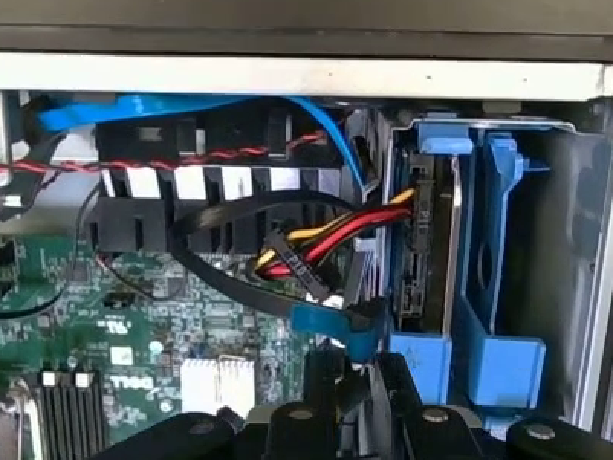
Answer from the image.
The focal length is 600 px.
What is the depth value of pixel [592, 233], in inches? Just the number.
8.0
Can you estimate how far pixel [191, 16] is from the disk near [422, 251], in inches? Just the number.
4.2
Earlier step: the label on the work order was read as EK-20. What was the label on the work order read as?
EK-20
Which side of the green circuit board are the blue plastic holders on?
The right side
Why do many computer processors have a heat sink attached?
A heat sink draws heat away from the processor so it doesn't overheat.
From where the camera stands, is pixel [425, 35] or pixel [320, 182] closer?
pixel [425, 35]
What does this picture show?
It shows the inside of an open computer, with a green circuit board, bundled cables and blue plastic holders, and a dark gripper at the bottom edge.
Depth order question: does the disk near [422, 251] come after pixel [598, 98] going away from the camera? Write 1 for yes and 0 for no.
1
